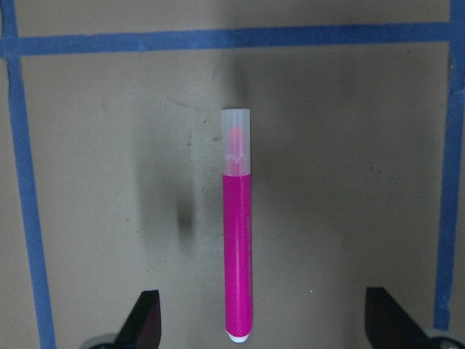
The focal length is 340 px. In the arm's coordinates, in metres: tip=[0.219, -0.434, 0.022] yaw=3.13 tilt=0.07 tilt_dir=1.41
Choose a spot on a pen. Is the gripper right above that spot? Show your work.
Pen: at (235, 119)
Going straight down, the gripper lands at: (256, 266)
Offset right in the image ≈ -0.011 m
Offset up in the image ≈ 0.083 m
Image right, in the arm's axes = (cos(yaw), sin(yaw)) = (cos(3.13), sin(3.13)) = (-1.000, 0.012)
Image up, in the arm's axes = (-sin(yaw), cos(yaw)) = (-0.012, -1.000)
Move = offset right * image right + offset up * image up = -0.011 * (-1.000, 0.012) + 0.083 * (-0.012, -1.000) = (0.010, -0.083) m
Target = tip + move = (0.219, -0.434) + (0.010, -0.083) = (0.229, -0.517) m
Length of the move = sqrt(0.010^2 + (-0.083)^2) = 0.084 m
Lined up (within 0.02 m)? 0.084 >= 0.02, so no
